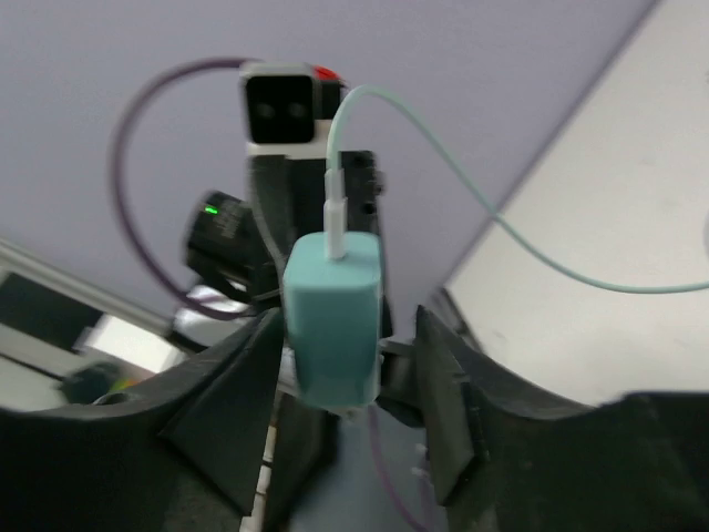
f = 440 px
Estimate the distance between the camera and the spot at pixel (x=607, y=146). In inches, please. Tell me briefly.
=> That's 23.4 in.
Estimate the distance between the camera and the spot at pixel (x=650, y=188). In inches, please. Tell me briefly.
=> That's 19.2 in.
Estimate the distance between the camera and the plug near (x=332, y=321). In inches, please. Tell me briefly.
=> That's 4.7 in.
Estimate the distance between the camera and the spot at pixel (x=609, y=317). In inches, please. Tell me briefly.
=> That's 17.8 in.
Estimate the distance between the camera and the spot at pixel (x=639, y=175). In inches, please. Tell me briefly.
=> That's 20.2 in.
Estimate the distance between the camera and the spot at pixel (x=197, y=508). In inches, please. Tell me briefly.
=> That's 3.0 in.
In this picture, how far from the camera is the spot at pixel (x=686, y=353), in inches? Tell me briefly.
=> It's 14.3 in away.
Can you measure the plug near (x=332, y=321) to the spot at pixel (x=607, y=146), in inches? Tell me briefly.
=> 24.1 in or so.
